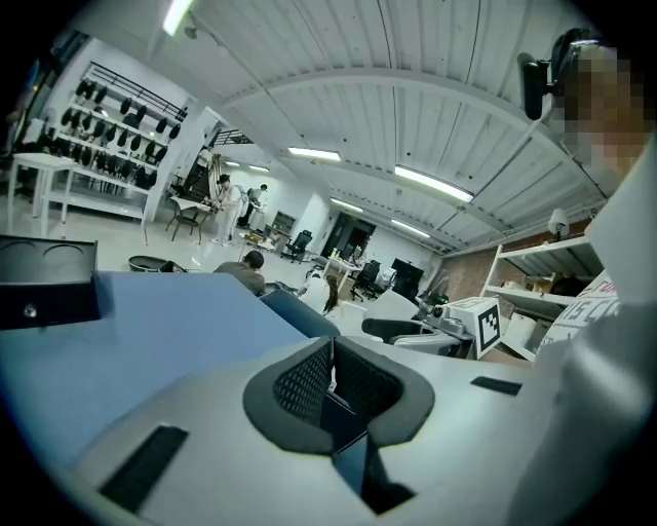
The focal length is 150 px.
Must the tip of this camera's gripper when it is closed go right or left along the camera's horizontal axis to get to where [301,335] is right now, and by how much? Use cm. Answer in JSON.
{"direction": "left", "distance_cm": 8.5}

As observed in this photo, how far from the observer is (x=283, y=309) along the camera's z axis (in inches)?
19.92

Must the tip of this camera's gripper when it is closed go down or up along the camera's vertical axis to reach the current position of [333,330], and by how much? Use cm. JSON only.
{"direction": "down", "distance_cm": 16.8}

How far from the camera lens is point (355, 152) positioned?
2652 millimetres

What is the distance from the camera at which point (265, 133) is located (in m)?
2.952

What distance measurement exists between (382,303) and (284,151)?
438.5 centimetres

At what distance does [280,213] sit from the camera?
4462mm

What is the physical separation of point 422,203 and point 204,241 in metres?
4.828

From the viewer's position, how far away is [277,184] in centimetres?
437.1

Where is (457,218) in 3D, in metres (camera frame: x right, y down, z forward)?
(2.901, -0.972, 2.875)

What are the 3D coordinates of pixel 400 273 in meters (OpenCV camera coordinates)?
(2.207, 0.394, 4.542)

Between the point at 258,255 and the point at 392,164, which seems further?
the point at 392,164

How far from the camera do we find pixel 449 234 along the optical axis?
389.2cm

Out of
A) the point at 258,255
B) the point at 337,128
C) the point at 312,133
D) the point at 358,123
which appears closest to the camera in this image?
the point at 258,255

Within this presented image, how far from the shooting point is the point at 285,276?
10.493 ft

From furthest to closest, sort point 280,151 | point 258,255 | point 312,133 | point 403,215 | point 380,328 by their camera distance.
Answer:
1. point 403,215
2. point 280,151
3. point 312,133
4. point 258,255
5. point 380,328

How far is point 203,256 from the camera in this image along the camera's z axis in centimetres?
213.6

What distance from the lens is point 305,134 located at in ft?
8.669

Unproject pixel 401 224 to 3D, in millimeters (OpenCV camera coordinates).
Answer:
(2101, -1064, 4206)

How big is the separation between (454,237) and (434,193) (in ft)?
7.660

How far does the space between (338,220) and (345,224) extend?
0.257m

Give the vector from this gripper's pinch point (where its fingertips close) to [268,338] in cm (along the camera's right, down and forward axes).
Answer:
(-15.0, 12.7, 21.6)

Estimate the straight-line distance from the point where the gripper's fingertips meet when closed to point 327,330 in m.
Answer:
0.398

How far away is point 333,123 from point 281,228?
10.324 feet

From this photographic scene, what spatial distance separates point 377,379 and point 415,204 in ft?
13.989

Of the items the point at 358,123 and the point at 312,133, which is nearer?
the point at 358,123
